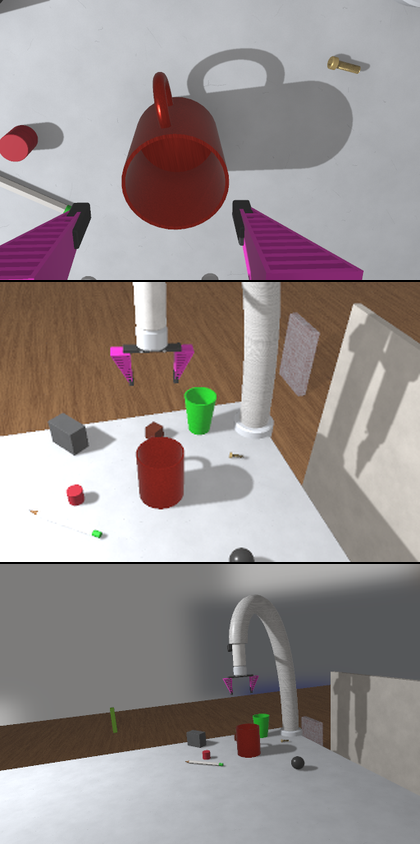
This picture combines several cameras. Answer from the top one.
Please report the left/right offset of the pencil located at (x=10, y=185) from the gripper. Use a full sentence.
The left/right gap between the gripper fingers and the pencil located at (x=10, y=185) measures 0.166 m to the left.
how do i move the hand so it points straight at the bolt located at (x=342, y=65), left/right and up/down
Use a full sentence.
The lateral and vertical move bringing the gripper in line with the bolt located at (x=342, y=65) is 0.161 m to the right and 0.031 m up.
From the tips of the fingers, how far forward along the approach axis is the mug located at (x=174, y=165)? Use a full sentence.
Along the tool axis, the mug located at (x=174, y=165) sits beyond the tool tip by 0.209 m.
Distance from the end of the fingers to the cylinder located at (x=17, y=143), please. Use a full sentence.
Distance from the claw tips to the cylinder located at (x=17, y=143) is estimated at 0.238 m.
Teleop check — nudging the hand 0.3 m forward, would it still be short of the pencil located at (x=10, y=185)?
nope
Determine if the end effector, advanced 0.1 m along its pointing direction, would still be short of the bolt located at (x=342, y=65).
yep
